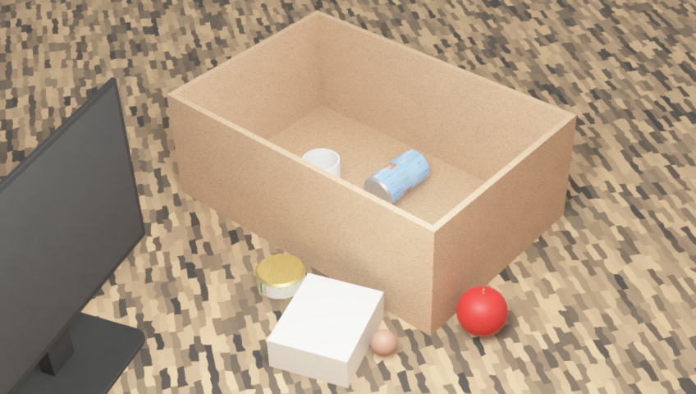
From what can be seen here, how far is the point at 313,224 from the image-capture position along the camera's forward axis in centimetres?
174.9

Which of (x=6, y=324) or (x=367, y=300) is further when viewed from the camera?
(x=367, y=300)

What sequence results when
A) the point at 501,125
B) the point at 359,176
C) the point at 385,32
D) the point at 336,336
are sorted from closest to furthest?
the point at 336,336 → the point at 501,125 → the point at 359,176 → the point at 385,32

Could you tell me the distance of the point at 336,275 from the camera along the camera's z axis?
5.830 ft

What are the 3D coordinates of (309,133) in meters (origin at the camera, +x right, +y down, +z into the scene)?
(-0.080, -0.130, 2.133)

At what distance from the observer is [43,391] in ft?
5.234

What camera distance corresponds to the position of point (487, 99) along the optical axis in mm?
1882

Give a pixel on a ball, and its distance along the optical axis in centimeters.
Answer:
(383, 342), 162.0 centimeters

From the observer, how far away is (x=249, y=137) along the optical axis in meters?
1.750

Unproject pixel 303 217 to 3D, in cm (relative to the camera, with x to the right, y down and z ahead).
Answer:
(-7.6, 3.4, 175.8)

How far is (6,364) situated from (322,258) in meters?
0.554

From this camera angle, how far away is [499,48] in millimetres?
2388

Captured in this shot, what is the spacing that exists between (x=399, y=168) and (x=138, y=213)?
0.489 meters

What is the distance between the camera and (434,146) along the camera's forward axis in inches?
80.31

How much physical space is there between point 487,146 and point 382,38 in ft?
0.958

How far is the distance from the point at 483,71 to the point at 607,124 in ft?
1.037

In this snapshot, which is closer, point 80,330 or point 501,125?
point 80,330

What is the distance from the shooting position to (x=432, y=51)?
93.85 inches
